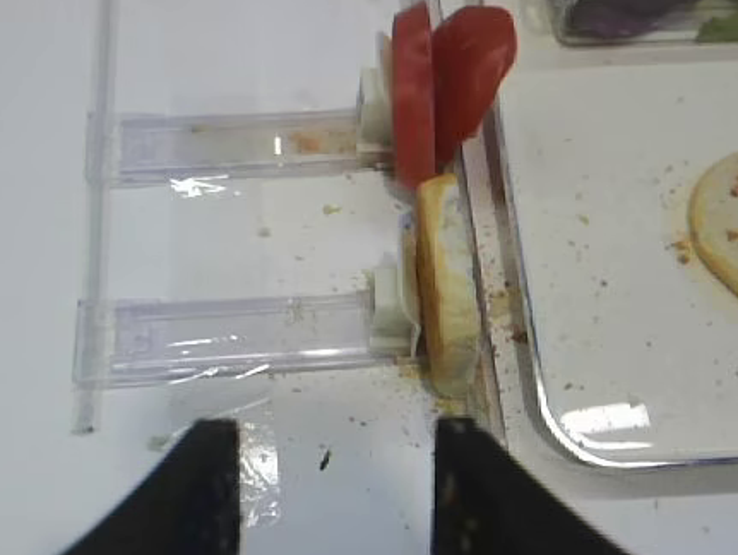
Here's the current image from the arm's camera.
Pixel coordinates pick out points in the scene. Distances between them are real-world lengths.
The spot at column 283, row 453 and the spot at column 350, row 110 are 179 millimetres apart.
The image puts the spot at column 283, row 453 at a depth of 359 millimetres.
The spot at column 728, row 365 sits 382 millimetres from the camera.
The spot at column 350, row 110 sits 431 millimetres from the camera.
